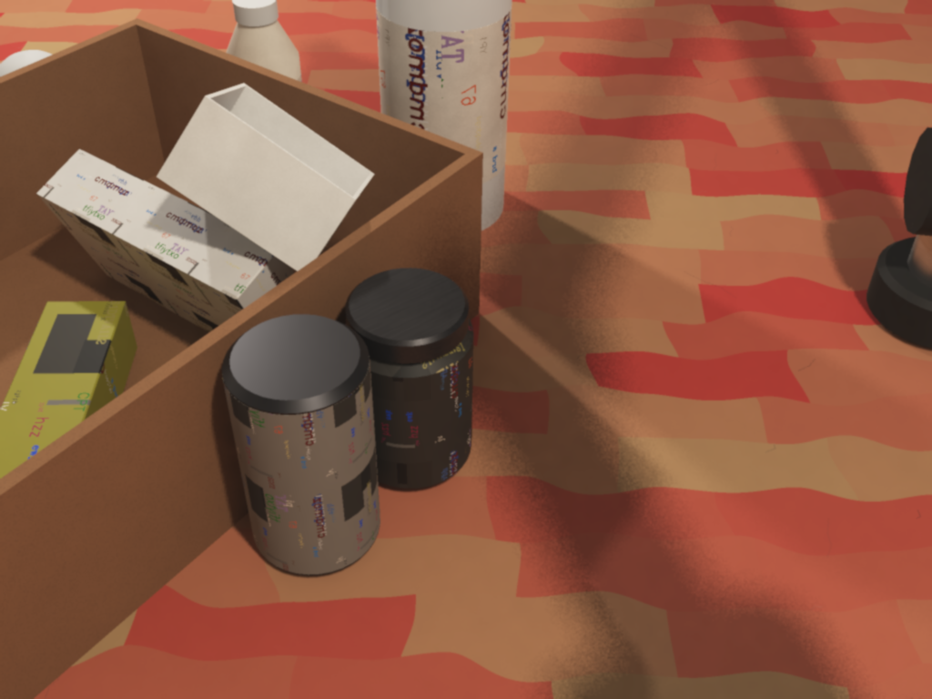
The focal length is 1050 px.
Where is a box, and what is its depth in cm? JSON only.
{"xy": [160, 242], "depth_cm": 59.3}
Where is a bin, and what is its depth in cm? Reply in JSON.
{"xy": [265, 174], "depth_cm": 54.3}
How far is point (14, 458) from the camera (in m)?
0.526
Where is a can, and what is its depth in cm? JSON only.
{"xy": [305, 441], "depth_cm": 46.1}
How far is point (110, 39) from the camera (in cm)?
71.9
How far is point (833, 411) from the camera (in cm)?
62.1
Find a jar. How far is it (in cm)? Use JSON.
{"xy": [417, 372], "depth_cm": 51.2}
